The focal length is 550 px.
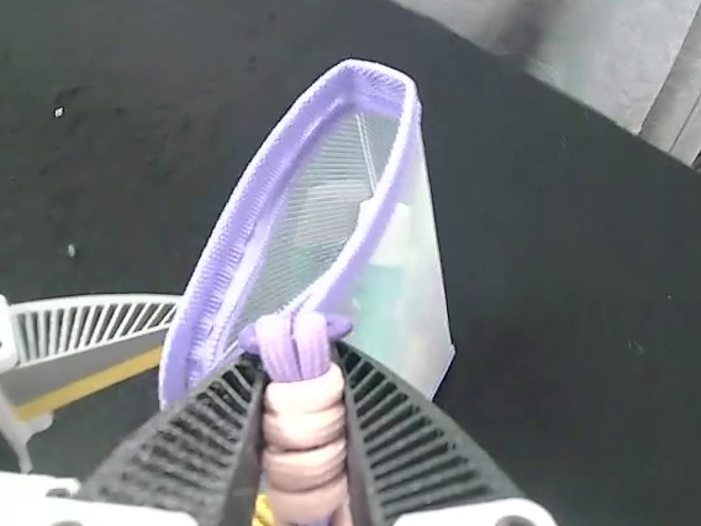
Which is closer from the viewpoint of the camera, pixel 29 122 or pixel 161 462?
pixel 161 462

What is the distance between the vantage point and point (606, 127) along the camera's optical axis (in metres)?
0.430

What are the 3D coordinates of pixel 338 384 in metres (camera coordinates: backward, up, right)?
(-0.117, -0.026, -0.002)

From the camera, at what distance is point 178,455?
9.2cm

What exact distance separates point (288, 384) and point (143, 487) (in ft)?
0.121

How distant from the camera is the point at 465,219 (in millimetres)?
389

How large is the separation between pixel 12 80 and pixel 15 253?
14.3cm

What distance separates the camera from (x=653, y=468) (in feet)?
1.084

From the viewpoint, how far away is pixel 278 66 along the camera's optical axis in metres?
0.434

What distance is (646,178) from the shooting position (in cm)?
41.3

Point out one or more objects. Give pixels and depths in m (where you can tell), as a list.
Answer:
- grey wall (594,40): 0.487 m
- pouch (322,225)
- purple-and-pink cord (301,410)

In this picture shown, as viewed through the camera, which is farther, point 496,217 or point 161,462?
point 496,217

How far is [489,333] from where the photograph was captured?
0.359 meters

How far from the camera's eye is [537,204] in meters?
0.397

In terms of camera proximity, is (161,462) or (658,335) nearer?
(161,462)

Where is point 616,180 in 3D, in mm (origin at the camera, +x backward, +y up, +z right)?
(-410, 61, 196)

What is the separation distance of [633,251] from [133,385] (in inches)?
13.41

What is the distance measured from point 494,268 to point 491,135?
10.9 cm
